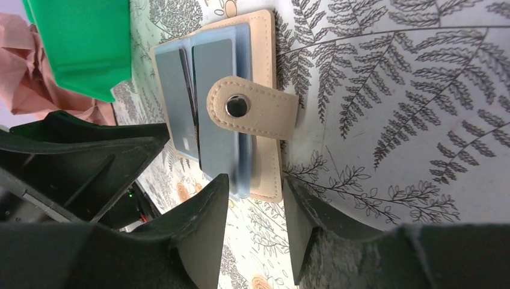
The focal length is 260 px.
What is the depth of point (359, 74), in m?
0.100
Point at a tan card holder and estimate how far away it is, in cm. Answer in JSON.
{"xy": [268, 121], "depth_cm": 11.7}
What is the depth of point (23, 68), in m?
0.411
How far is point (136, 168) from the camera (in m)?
0.200
